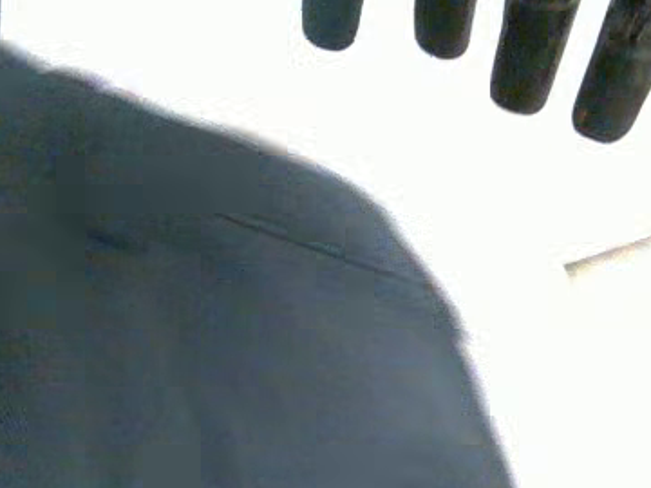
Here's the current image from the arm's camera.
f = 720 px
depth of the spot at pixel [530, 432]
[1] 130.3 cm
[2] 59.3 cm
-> [2]
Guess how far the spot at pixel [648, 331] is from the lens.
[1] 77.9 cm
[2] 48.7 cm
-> [1]
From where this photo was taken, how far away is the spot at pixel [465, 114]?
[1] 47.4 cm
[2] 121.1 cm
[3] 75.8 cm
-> [3]
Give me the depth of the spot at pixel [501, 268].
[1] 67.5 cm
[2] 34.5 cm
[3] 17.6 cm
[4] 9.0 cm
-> [1]
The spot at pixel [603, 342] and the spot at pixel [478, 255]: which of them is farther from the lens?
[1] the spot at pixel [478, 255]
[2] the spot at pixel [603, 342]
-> [2]
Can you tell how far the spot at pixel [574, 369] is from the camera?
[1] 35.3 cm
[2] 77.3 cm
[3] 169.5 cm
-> [2]
